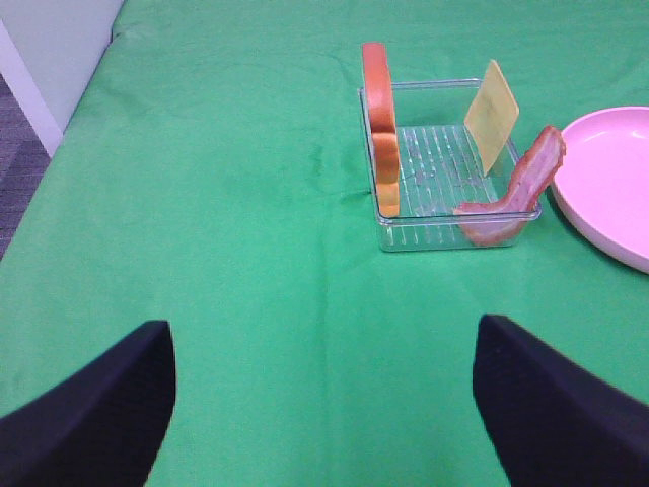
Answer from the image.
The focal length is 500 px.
In 3D, how far are the fingertips from the meat strip at [512, 194] in mm? No need to be exact.
Answer: 366 mm.
how much further does the gripper need to advance to be level with the yellow cheese slice at [492, 114]
In mm, please. No need to be exact.
Answer: 384 mm.
Gripper needs to face the bread slice at [380, 122]. What's the shift across and up/down in mm? No need to be exact.
Answer: Right: 50 mm / up: 6 mm.
Moving forward 100 mm along where it's aimed, does the hand stay short of the bread slice at [380, 122]? Answer yes or no.
Answer: Yes.
Is the gripper currently to the right of the yellow cheese slice at [492, 114], so that it must move left? Answer yes or no.
Answer: No.
